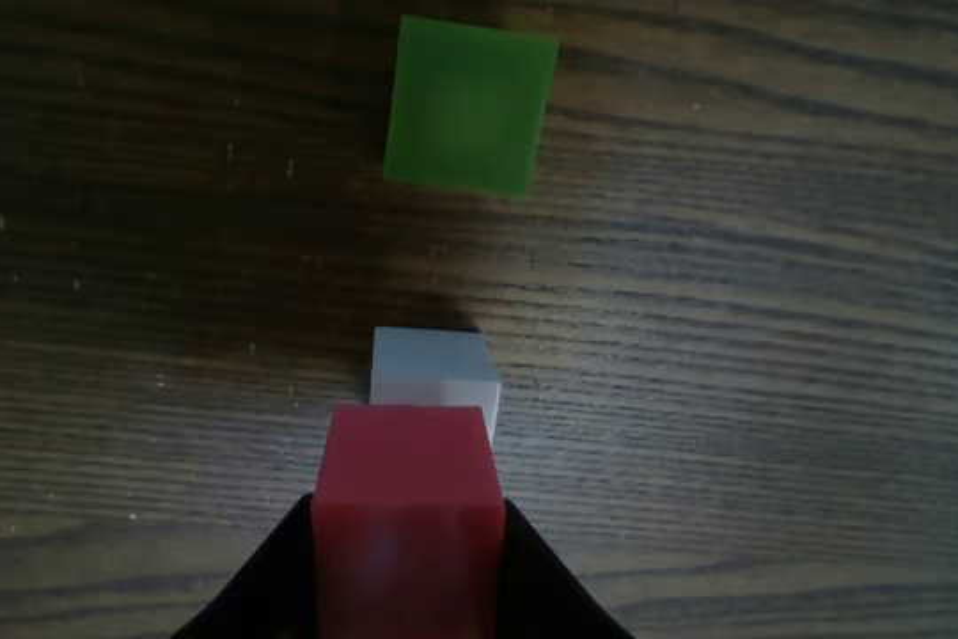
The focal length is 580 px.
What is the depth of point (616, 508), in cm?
15.4
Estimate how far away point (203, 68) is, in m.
0.12
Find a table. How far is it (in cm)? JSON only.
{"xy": [59, 267], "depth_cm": 12.9}
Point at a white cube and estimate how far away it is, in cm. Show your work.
Location: (433, 377)
Opposite edges: (372, 377), (501, 388)
Span in pixels = √((501 - 372)² + (388 - 377)²) = 129 px
Physical span ≈ 2.6 cm
Depth = focal length · physical span / span in pixels = 580 · 2.6 / 129 = 11.7 cm
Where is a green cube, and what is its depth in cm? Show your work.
Location: (469, 103)
Opposite edges: (392, 97), (543, 119)
Span in pixels = √((543 - 392)² + (119 - 97)²) = 153 px
Physical span ≈ 2.6 cm
Depth = focal length · physical span / span in pixels = 580 · 2.6 / 153 = 9.9 cm
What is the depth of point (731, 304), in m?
0.14
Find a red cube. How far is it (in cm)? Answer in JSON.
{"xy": [408, 517], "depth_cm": 7.6}
